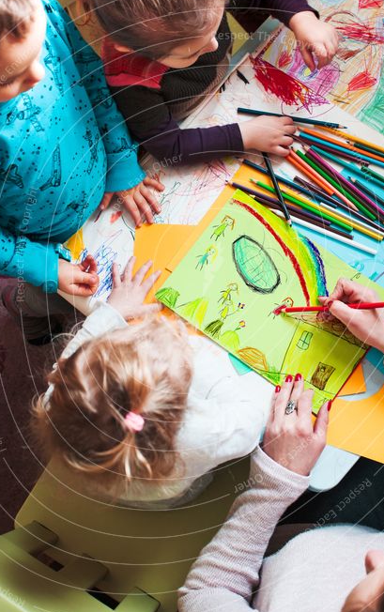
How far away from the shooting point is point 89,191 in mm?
879

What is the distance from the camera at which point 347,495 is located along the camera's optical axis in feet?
2.91

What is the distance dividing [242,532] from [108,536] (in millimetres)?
186

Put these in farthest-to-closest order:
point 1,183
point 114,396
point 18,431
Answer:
1. point 18,431
2. point 1,183
3. point 114,396

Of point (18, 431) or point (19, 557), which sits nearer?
point (19, 557)

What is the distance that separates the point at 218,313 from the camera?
78 cm

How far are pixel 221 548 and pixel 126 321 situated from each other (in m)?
0.30

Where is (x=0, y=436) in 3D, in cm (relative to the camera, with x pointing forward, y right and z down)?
(125, -37, 26)

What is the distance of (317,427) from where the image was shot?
2.41 feet

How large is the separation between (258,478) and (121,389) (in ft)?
0.70

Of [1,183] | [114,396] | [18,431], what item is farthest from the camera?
[18,431]

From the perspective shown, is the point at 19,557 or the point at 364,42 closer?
the point at 19,557

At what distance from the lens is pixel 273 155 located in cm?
86

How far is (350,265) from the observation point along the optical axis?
796mm

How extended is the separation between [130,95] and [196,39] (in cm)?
14

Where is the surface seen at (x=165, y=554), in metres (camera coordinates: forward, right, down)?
(0.82, -0.03, 0.32)

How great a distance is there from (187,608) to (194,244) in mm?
441

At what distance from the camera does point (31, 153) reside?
83cm

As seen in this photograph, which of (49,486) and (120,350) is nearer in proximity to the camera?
(120,350)

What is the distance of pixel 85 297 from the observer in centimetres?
83

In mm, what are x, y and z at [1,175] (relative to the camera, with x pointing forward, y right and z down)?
(822, -247, -169)

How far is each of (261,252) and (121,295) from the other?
7.3 inches

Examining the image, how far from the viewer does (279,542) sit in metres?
0.83
